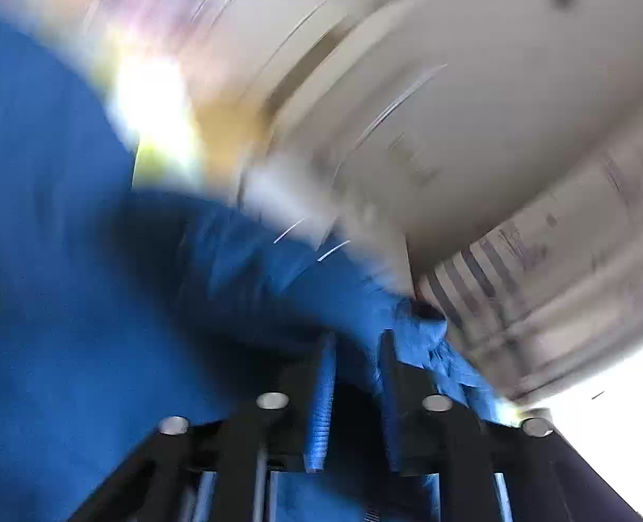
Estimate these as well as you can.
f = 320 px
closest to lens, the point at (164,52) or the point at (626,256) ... The point at (626,256).
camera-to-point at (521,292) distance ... 77.2 cm.
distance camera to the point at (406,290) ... 85.8 cm.
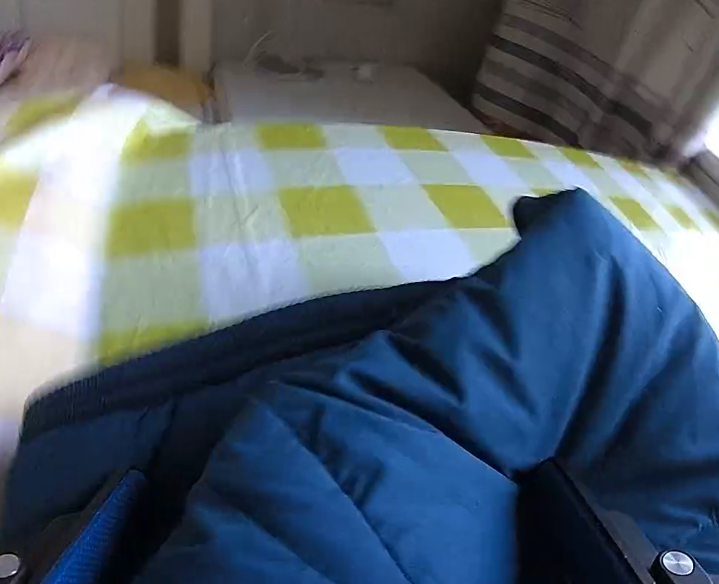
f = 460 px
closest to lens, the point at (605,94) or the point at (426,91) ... The point at (605,94).
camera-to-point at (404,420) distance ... 9.6 cm.
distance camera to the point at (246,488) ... 7.8 cm.
